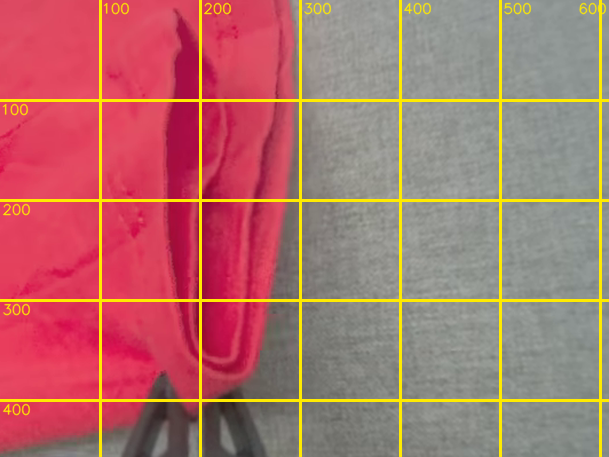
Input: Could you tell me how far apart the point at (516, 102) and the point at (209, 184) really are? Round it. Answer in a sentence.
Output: The point at (516, 102) and the point at (209, 184) sit about 7 cm from each other.
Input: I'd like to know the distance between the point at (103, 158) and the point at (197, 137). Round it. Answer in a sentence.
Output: Between the point at (103, 158) and the point at (197, 137), the distance is 3 cm.
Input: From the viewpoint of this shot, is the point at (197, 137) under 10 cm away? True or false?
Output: false
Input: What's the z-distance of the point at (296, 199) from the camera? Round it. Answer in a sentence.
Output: The distance between the camera and the point at (296, 199) comes out to 14 cm.
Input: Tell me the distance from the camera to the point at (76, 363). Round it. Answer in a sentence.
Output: Measured from the camera, the point at (76, 363) is 14 cm away.
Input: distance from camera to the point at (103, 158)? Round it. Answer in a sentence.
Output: The estimated depth of the point at (103, 158) from the camera is 16 cm.
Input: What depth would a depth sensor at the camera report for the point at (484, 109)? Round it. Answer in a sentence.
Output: The distance between the lens and the point at (484, 109) is 14 cm.
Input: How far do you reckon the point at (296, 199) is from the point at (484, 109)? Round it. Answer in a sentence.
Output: From the point at (296, 199) to the point at (484, 109) it is 4 cm.
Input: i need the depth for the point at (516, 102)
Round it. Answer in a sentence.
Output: The image puts the point at (516, 102) at a depth of 14 cm.
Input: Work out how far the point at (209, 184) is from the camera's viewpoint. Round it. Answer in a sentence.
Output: The camera sees the point at (209, 184) at a depth of 14 cm.
